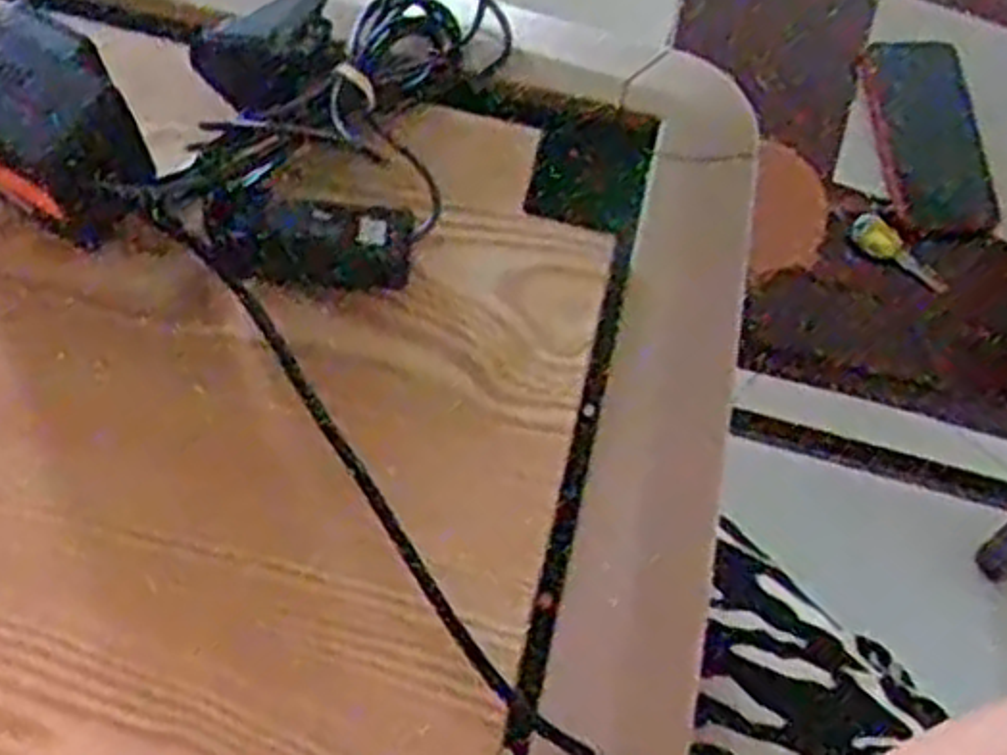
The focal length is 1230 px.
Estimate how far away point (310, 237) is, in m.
0.478
